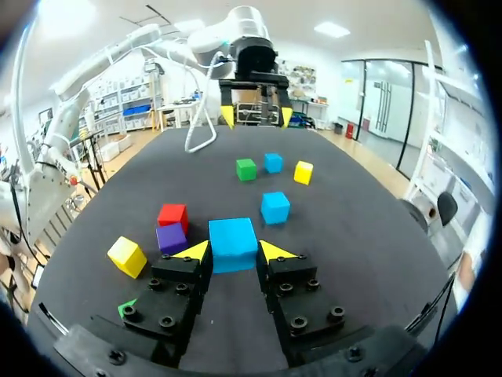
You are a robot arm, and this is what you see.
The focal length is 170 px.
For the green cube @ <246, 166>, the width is four centimetres.
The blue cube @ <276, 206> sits twenty-one centimetres from the camera.
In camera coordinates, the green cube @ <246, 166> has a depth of thirty centimetres.
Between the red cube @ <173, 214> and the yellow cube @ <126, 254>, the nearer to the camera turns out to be the yellow cube.
